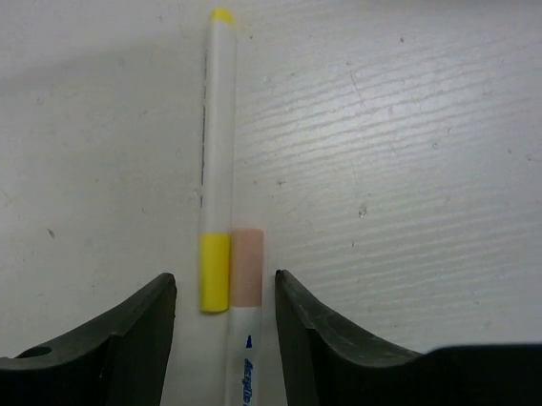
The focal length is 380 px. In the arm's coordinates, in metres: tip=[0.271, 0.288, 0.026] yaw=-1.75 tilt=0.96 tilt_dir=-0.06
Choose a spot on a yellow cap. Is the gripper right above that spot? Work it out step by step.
Yellow cap: at (214, 274)
Where the gripper would land: (226, 279)
Error right in the picture ≈ -0.004 m
Error up in the picture ≈ 0.002 m
Picture right, in the arm's axes = (cos(yaw), sin(yaw)) = (cos(-1.75), sin(-1.75)) = (-0.178, -0.984)
Picture up, in the arm's axes = (-sin(yaw), cos(yaw)) = (0.984, -0.178)
Move = error right * picture right + error up * picture up = -0.004 * (-0.178, -0.984) + 0.002 * (0.984, -0.178) = (0.003, 0.004) m
Goal = tip + move = (0.271, 0.288) + (0.003, 0.004) = (0.274, 0.292) m
Length of the move = sqrt(0.003^2 + 0.004^2) = 0.005 m
Lined up (within 0.02 m)? 0.005 < 0.02, so yes
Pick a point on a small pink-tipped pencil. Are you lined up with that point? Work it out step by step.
Small pink-tipped pencil: at (239, 400)
Where the gripper would land: (226, 279)
Error right in the picture ≈ 0.005 m
Error up in the picture ≈ -0.049 m
Picture right, in the arm's axes = (cos(yaw), sin(yaw)) = (cos(-1.75), sin(-1.75)) = (-0.178, -0.984)
Picture up, in the arm's axes = (-sin(yaw), cos(yaw)) = (0.984, -0.178)
Move = error right * picture right + error up * picture up = 0.005 * (-0.178, -0.984) + (-0.049) * (0.984, -0.178) = (-0.049, 0.004) m
Goal = tip + move = (0.271, 0.288) + (-0.049, 0.004) = (0.222, 0.292) m
Length of the move = sqrt((-0.049)^2 + 0.004^2) = 0.049 m
Lined up (within 0.02 m)? 0.049 >= 0.02, so no
